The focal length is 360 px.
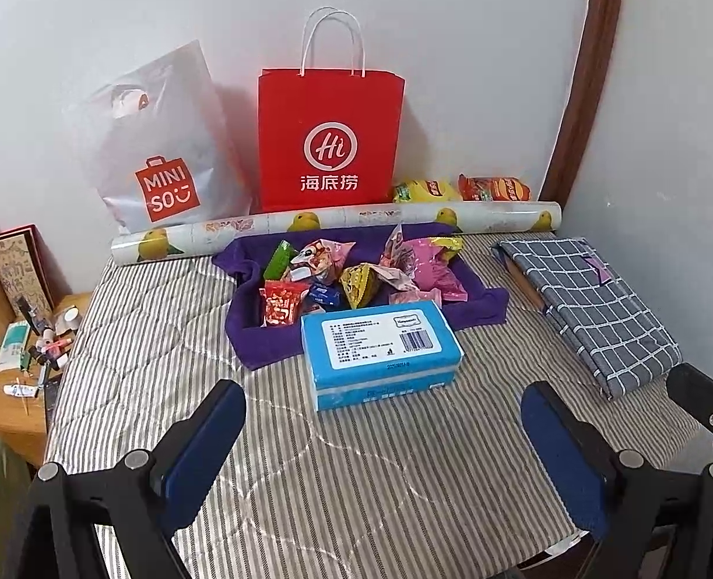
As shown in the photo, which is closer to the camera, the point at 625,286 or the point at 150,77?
the point at 150,77

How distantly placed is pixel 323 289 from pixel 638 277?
655 mm

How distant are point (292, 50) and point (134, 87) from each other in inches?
10.96

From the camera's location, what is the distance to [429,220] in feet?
1.97

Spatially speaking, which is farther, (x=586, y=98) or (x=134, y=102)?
(x=586, y=98)

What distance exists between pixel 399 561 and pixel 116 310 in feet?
1.55

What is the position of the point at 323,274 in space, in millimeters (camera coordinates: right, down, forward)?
(-43, -19, 459)

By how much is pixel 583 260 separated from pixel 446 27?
1.668 ft

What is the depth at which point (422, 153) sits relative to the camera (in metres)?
0.69

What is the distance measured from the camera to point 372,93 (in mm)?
487

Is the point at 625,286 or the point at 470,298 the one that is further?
the point at 625,286

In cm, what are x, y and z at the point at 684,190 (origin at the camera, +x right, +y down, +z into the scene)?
(61.1, -18.6, 44.1)

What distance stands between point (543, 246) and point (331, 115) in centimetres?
43.3

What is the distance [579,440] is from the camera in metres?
0.07

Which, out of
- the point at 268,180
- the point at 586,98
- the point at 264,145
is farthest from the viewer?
the point at 586,98

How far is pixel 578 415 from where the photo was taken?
1.161 ft

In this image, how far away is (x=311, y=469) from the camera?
30.5 cm

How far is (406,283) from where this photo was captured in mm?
465

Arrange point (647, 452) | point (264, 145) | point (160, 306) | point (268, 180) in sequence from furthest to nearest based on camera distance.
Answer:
point (268, 180), point (264, 145), point (160, 306), point (647, 452)

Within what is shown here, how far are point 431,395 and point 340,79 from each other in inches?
17.70

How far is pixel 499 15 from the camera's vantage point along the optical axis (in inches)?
19.87

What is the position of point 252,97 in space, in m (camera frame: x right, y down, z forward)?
(-0.188, -0.332, 0.543)

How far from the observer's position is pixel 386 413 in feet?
1.17
